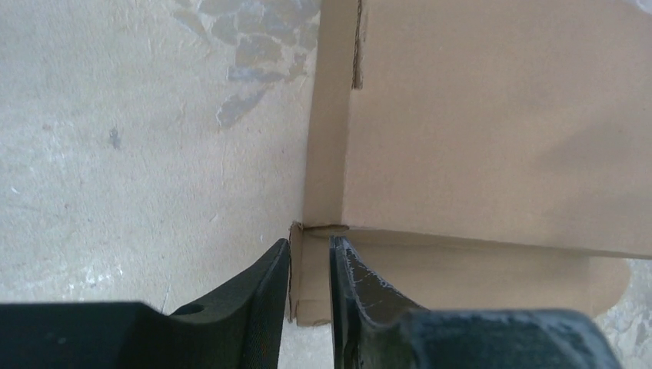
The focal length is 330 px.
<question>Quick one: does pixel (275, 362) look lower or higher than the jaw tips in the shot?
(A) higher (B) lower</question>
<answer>B</answer>
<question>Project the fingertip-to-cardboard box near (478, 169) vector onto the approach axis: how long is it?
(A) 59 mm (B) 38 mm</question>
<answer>B</answer>
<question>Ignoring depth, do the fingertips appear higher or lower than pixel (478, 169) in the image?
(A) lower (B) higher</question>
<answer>A</answer>
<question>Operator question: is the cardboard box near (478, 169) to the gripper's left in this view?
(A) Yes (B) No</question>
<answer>B</answer>
